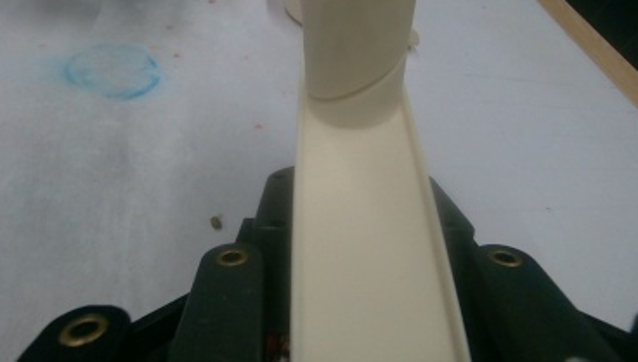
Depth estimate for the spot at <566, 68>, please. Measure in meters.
0.328 m
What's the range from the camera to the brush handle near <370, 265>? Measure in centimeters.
7.4 cm
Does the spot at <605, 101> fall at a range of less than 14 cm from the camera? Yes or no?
no
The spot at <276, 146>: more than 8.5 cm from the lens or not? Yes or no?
yes
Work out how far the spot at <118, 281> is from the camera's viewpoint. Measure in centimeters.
14.0 cm
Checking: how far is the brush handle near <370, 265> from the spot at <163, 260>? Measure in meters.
0.104 m
